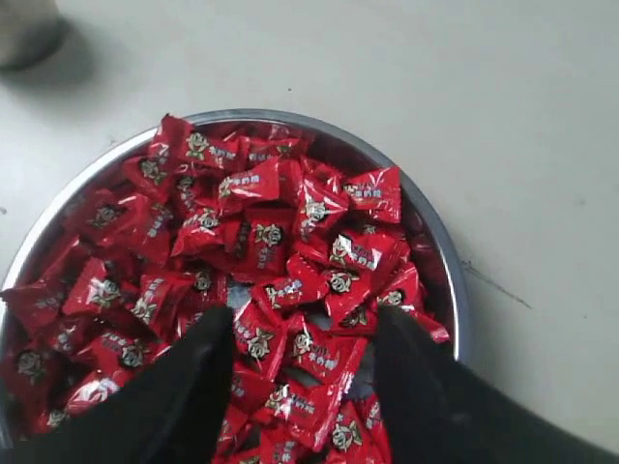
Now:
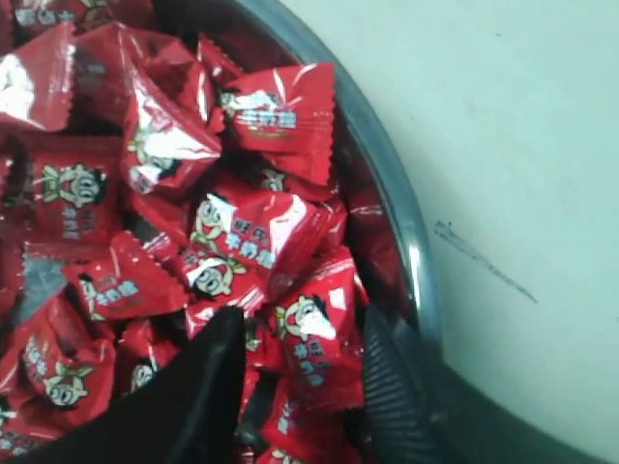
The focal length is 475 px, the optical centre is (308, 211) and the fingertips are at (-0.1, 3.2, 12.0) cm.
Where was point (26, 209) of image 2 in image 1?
[238, 252]
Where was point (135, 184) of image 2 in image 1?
[304, 228]
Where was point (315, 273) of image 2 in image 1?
[396, 278]
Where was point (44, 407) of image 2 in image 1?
[246, 358]
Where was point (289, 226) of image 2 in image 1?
[382, 249]
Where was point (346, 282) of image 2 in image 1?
[414, 281]
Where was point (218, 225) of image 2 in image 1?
[345, 249]
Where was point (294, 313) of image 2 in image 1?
[386, 300]
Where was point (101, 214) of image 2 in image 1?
[278, 252]
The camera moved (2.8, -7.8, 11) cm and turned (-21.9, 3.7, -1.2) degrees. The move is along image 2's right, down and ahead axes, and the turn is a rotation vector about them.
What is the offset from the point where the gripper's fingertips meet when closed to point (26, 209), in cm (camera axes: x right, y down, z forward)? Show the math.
Match in image 1: (238, 252)
Lens distortion: small
With the camera's turn undone = (238, 252) rotated by (21.9, -3.7, 1.2) degrees = (203, 63)
Parallax in x = 203 - 26 = 177 px
Pixels from centre = 203 - 308 = -105 px
Depth = (focal length * move right - pixels from centre * move ahead) / parallax = (475 * 2.8 - (-105) * 11) / 177 = (1330 - (-1155)) / 177 = 2485 / 177 = 14.0 cm
Right of the camera ~ -8.1 cm
Down from the camera ~ -0.1 cm
Offset = (right, down, depth) - fingertips = (-8.1, -0.1, 14.0) - (-0.1, 3.2, 12.0) = (-8.0, -3.3, 2.0) cm
Between the fingers? no
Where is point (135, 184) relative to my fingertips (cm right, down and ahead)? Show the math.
Match in image 1: (304, 228)
Lens distortion: small
With the camera's turn undone = (304, 228) rotated by (21.9, -3.7, 1.2) degrees = (273, 39)
Parallax in y = 39 - 184 = -145 px
Pixels from centre = 39 - 211 = -172 px
Depth = (focal length * move down - pixels from centre * move ahead) / parallax = (475 * (-7.8) - (-172) * 11) / (-145) = (-3705 - (-1892)) / (-145) = -1813 / (-145) = 12.5 cm
Right of the camera = (x - centre x) * depth / focal length = (135 - 308) * 12.5 / 475 = -4.6 cm
Down from the camera = (y - centre y) * depth / focal length = (184 - 211) * 12.5 / 475 = -0.7 cm
Offset = (right, down, depth) - fingertips = (-4.6, -0.7, 12.5) - (-0.1, 3.2, 12.0) = (-4.5, -3.9, 0.5) cm
Between the fingers? no
